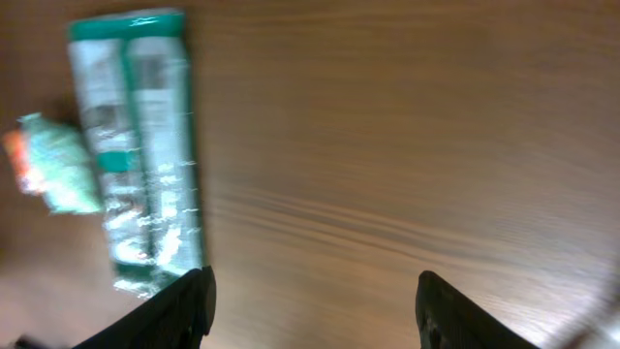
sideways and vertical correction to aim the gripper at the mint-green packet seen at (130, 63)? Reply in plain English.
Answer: Roughly 17.0 cm to the left and 4.3 cm up.
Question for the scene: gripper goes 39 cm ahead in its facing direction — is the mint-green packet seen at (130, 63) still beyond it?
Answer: no
